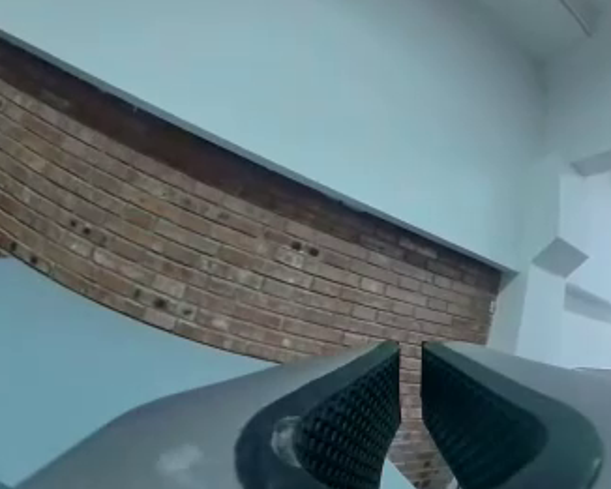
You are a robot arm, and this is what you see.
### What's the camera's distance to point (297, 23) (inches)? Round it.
Approximately 39 inches

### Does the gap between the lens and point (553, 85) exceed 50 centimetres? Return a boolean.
True

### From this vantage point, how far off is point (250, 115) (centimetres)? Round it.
Approximately 94 centimetres

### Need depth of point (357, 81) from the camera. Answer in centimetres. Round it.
Approximately 103 centimetres

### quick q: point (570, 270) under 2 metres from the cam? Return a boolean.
True

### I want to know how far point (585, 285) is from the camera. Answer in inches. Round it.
Approximately 51 inches

